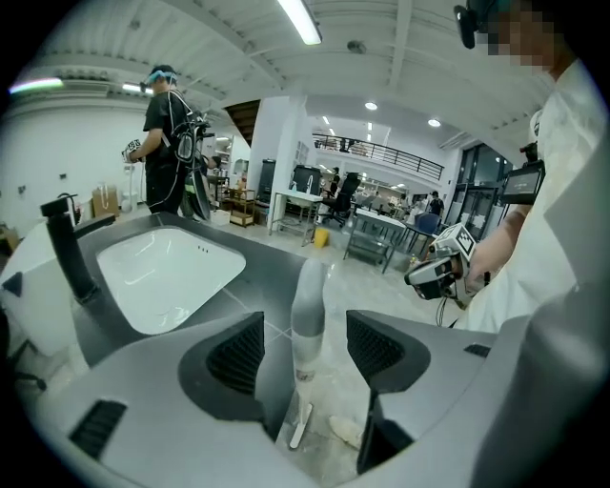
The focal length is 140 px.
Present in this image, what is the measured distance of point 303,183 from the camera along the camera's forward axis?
2.582 meters

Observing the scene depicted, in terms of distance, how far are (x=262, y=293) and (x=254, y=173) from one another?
307.8 centimetres

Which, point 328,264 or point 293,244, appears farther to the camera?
point 293,244

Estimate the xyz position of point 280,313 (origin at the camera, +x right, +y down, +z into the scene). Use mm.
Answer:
(-44, 120, 230)

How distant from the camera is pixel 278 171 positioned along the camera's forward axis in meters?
2.302

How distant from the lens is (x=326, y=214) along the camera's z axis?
2.810 m

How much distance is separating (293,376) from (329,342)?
958mm

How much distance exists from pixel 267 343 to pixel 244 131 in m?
4.805

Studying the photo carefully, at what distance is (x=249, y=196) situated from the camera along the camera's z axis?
8.675 ft

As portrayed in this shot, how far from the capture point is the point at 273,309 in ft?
0.769

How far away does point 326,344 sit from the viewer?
2.925 feet

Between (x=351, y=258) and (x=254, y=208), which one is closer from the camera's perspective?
(x=351, y=258)

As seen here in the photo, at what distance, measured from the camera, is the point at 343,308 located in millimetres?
1255

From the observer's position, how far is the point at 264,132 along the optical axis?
8.059ft

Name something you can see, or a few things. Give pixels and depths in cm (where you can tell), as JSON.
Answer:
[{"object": "broom handle", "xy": [307, 301]}, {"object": "sink cabinet", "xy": [237, 256], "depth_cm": 35.8}]

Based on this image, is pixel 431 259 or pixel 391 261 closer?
pixel 431 259

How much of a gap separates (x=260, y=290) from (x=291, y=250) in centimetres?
183.1

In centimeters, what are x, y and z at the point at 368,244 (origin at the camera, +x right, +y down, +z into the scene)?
(107.8, 2.3, 238.4)
